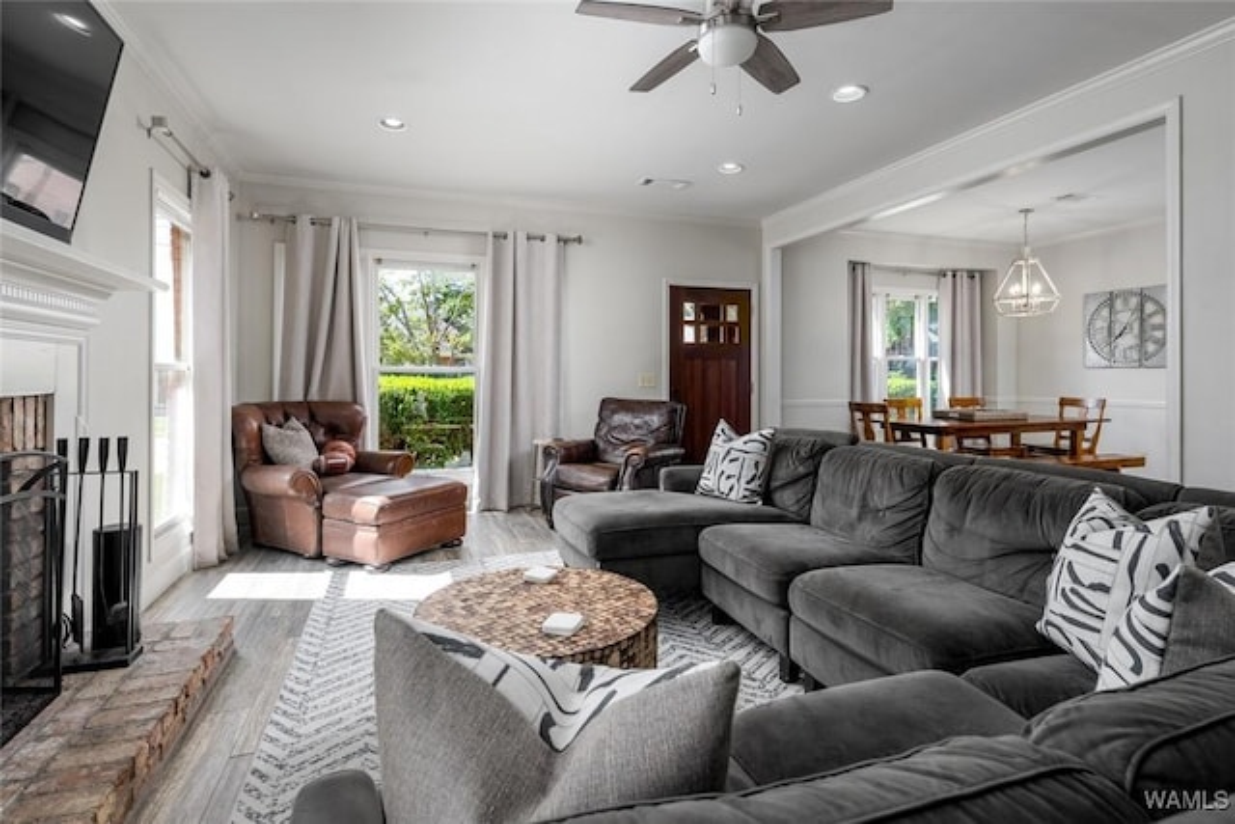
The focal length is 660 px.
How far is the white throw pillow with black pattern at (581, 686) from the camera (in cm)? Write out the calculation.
Opposite edges: (406, 619), (717, 664)
Physical span ~ 34.5 cm
Apparent span = sqrt((717 - 406)**2 + (664 - 619)**2) = 314 px
Depth = focal length * physical span / apparent span = 660 * 34.5 / 314 = 72.5 cm
